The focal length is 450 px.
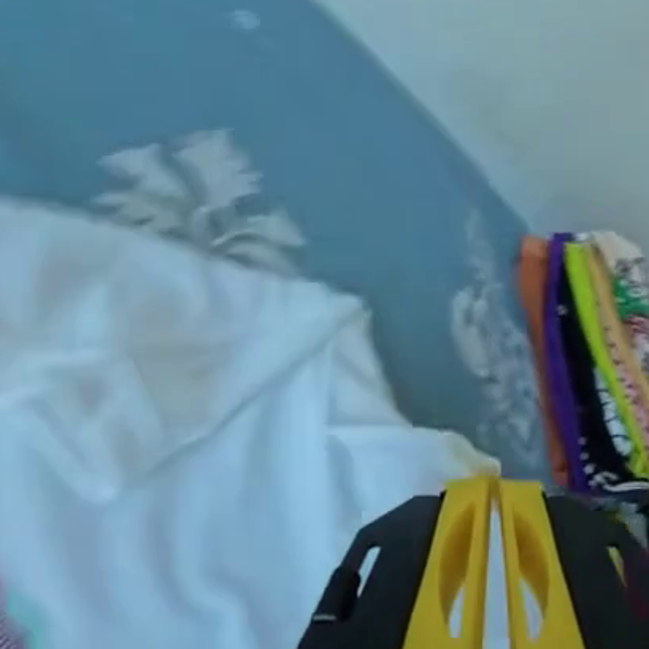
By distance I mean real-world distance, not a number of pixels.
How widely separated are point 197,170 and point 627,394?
626 millimetres

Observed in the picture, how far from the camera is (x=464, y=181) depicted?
0.817 metres

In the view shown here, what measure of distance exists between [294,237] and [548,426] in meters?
0.513

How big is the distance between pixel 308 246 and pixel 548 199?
2.695ft

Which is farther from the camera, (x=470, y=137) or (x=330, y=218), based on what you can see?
(x=470, y=137)

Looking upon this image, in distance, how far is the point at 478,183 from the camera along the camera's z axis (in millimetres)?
890

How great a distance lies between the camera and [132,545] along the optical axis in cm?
21.3

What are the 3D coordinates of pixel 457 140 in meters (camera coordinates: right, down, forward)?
(0.230, -0.377, 0.870)

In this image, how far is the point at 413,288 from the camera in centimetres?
53.2

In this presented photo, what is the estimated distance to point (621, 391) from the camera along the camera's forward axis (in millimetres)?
578

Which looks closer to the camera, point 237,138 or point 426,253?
point 237,138

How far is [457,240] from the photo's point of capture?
69.3 cm

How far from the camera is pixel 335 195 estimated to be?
484mm

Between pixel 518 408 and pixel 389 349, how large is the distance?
321 millimetres

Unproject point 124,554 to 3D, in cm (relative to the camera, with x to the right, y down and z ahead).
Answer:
(-11.1, 10.3, 20.8)

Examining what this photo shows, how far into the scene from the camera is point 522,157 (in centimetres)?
90.2

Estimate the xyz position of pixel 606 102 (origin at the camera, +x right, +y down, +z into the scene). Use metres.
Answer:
(0.484, -0.487, 0.752)

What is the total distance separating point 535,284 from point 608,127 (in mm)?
406

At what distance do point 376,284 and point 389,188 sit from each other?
0.551ft

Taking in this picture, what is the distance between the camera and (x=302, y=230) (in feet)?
1.385

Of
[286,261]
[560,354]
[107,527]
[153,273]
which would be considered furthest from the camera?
[560,354]

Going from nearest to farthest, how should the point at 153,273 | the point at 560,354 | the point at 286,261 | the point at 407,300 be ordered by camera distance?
the point at 153,273
the point at 286,261
the point at 407,300
the point at 560,354

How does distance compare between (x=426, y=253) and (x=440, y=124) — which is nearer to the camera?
(x=426, y=253)
